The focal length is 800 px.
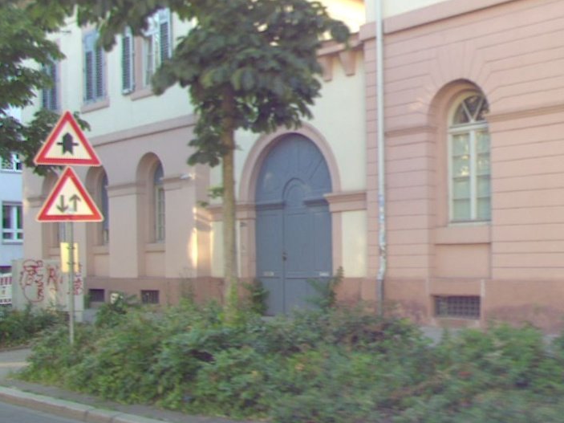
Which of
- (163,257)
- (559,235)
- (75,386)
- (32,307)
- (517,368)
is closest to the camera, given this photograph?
(517,368)

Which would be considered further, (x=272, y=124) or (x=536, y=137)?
(x=536, y=137)

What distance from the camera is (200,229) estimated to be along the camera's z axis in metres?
19.3

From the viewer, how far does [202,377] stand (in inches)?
332

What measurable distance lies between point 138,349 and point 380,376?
286 cm

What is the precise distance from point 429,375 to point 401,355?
0.88 meters

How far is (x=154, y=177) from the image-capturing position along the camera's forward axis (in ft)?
70.3

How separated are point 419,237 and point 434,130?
186 centimetres

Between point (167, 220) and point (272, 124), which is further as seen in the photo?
point (167, 220)

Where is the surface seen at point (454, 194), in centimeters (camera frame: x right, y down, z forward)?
(309, -30, 1406)

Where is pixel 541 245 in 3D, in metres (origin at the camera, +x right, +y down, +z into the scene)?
(4.07, 0.51, 12.11)

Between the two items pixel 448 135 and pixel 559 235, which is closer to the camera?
pixel 559 235

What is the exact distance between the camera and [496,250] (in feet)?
41.8

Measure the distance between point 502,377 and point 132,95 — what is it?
54.3 ft

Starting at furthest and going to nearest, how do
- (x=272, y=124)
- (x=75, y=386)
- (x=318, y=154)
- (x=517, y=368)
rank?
1. (x=318, y=154)
2. (x=272, y=124)
3. (x=75, y=386)
4. (x=517, y=368)

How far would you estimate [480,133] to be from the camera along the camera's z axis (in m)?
13.7

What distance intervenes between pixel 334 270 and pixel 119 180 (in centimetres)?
791

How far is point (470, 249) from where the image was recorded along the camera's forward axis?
13.4 m

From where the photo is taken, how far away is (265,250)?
721 inches

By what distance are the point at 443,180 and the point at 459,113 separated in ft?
4.27

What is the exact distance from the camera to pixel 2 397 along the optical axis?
10.5 metres

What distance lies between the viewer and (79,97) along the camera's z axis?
23.6 meters

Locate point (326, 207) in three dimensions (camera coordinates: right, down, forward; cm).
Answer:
(98, -8, 1674)
